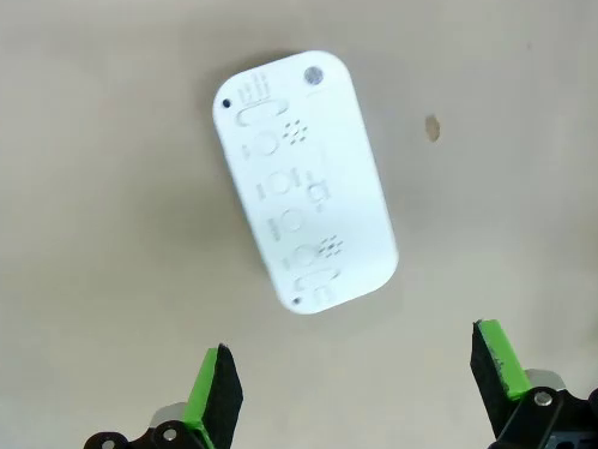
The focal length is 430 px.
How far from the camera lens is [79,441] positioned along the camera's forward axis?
30.5 centimetres

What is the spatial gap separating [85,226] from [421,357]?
26.5 centimetres

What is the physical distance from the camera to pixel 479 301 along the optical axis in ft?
1.044

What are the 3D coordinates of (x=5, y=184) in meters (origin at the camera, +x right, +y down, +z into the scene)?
(-0.191, -0.025, 0.235)

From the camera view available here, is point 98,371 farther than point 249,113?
Yes

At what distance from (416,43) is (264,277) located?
179 millimetres

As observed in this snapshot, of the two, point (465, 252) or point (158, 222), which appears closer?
point (158, 222)

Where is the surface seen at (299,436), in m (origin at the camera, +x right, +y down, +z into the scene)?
(-0.002, 0.177, 0.334)

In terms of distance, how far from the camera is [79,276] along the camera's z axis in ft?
0.860

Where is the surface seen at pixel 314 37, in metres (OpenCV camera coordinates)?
(0.008, -0.110, 0.240)

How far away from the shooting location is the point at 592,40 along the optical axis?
0.264 meters

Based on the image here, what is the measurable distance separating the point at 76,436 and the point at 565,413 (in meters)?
0.358

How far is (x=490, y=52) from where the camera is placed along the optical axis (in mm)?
257

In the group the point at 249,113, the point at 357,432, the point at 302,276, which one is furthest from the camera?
the point at 357,432

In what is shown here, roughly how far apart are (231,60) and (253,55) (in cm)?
1.3

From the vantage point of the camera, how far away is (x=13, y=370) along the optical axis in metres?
0.276

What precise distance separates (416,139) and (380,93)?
1.53 inches

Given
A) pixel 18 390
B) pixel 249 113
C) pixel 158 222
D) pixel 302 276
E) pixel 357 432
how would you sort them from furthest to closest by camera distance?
pixel 357 432 → pixel 18 390 → pixel 158 222 → pixel 302 276 → pixel 249 113

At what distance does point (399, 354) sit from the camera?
0.322 m

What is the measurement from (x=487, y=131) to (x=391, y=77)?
0.263ft

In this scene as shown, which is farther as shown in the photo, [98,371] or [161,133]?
[98,371]

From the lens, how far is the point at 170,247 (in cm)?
26.6

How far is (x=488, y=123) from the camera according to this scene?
27.3cm
